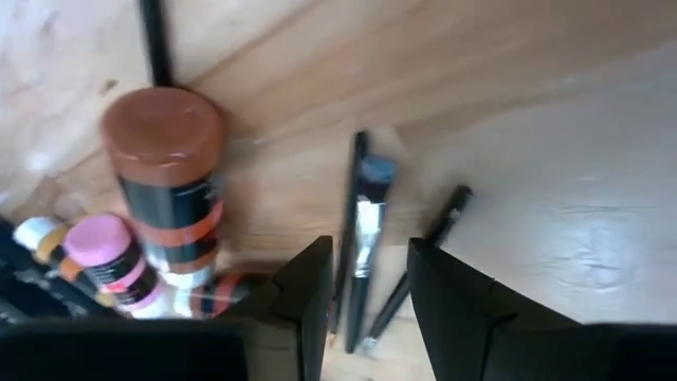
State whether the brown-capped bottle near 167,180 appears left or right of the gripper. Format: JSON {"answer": "left"}
